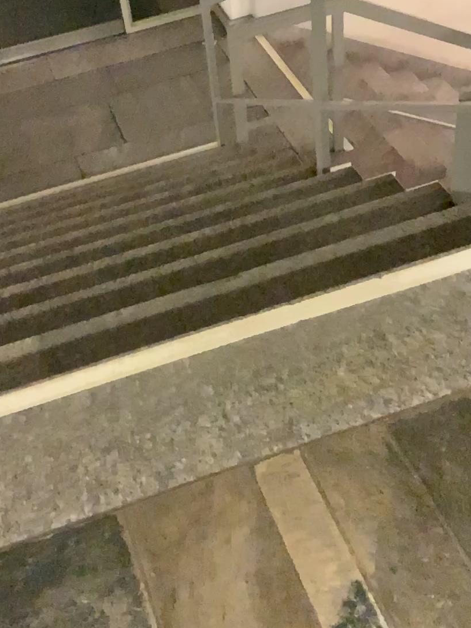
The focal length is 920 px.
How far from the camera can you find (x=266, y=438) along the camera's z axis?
1657 millimetres

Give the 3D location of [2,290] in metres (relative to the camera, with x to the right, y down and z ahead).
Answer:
(-0.68, -0.07, 2.64)

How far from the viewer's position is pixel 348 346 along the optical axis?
179 cm

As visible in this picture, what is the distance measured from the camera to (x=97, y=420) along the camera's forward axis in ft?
5.66

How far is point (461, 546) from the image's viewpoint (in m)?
1.49

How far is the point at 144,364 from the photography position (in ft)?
5.86

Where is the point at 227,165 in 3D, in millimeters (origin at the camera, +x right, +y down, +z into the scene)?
(-35, -653, 4002)

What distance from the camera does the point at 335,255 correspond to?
221 centimetres

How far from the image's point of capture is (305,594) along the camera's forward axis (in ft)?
4.76

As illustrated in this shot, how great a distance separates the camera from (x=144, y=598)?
4.82 feet

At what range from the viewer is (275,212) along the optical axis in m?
2.80

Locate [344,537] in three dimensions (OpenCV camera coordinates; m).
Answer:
(0.17, 0.35, 1.51)

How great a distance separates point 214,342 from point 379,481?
1.40ft
